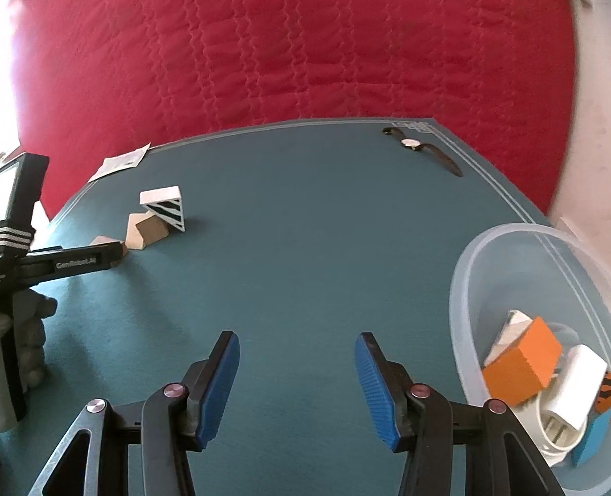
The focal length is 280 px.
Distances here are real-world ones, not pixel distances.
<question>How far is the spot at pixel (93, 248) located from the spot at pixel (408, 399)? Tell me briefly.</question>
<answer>Approximately 23cm.</answer>
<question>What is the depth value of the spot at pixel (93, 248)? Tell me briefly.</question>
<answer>17cm.</answer>
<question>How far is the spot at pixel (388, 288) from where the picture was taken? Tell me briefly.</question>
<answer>I'd say 19cm.</answer>
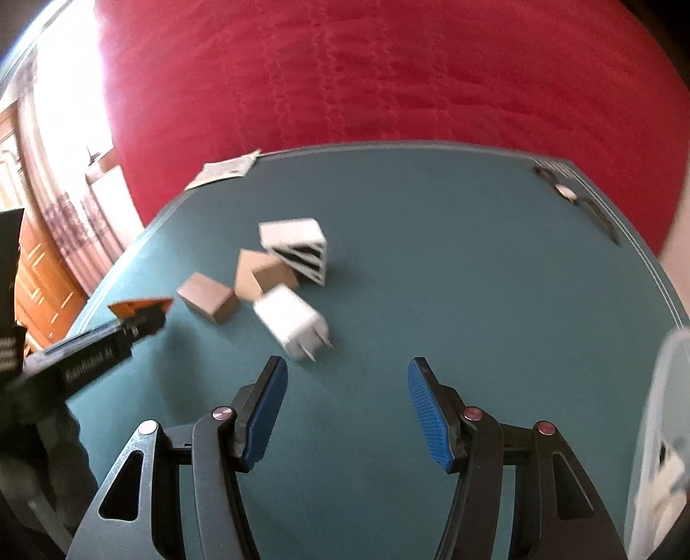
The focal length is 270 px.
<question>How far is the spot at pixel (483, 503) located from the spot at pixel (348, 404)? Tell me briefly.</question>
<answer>Approximately 11cm.</answer>
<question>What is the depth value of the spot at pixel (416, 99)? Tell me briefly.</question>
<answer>37cm.</answer>
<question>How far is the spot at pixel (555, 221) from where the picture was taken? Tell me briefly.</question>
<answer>I'd say 22cm.</answer>
